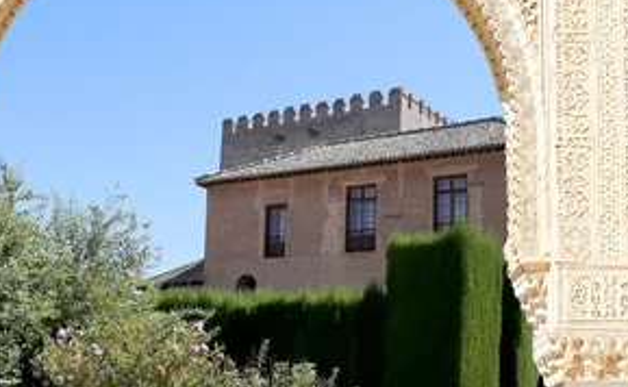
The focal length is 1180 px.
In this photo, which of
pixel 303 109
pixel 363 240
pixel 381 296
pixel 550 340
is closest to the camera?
pixel 550 340

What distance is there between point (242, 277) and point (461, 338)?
8.34m

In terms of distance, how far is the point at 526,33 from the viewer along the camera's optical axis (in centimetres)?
398

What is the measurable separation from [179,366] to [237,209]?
10177 millimetres

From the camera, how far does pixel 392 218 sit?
1721cm

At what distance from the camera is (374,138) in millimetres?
19364

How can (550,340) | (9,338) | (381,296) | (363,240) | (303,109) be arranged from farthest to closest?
(303,109)
(363,240)
(381,296)
(9,338)
(550,340)

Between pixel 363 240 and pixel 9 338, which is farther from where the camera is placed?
pixel 363 240

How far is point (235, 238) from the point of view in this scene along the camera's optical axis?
19.5 metres

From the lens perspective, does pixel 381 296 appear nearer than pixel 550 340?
No

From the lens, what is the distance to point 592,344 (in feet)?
12.7

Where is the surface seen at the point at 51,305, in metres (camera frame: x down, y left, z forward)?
(0.93, 2.17, 9.69)

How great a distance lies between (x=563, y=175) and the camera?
393 centimetres

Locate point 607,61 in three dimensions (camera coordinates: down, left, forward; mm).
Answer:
(-435, -962, 3964)

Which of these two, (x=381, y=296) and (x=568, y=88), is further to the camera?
(x=381, y=296)

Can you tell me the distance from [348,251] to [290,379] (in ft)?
24.3

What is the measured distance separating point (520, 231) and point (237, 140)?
2145 centimetres

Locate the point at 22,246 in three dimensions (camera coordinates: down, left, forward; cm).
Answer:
(44, 241, 965)

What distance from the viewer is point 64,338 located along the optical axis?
958 cm

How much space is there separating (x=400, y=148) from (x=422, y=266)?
5911 millimetres

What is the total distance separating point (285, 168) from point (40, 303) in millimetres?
9341

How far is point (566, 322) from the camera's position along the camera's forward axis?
3.88 m

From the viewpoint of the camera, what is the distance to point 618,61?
3.97 m
